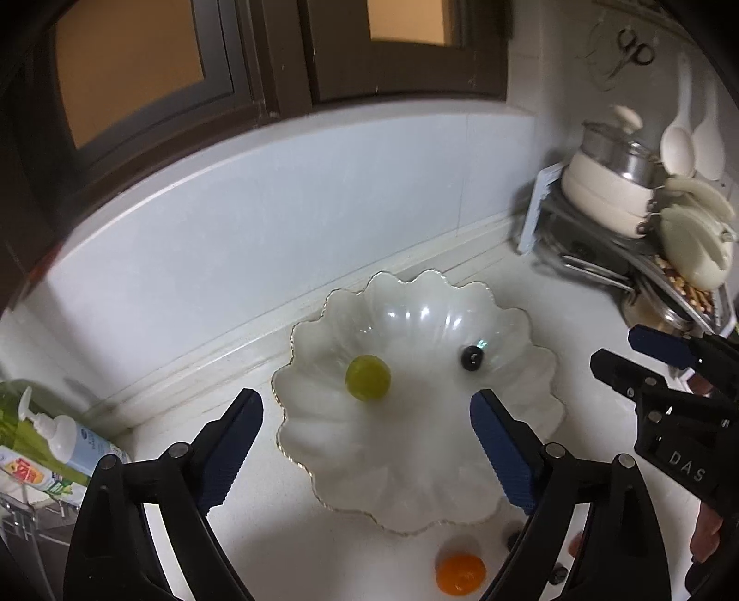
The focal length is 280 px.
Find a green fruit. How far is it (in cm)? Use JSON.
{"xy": [368, 377], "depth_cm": 27.8}
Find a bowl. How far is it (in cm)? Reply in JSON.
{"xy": [418, 501], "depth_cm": 20.4}
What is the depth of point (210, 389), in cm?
32.7
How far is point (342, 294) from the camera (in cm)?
32.7
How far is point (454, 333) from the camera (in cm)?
33.5
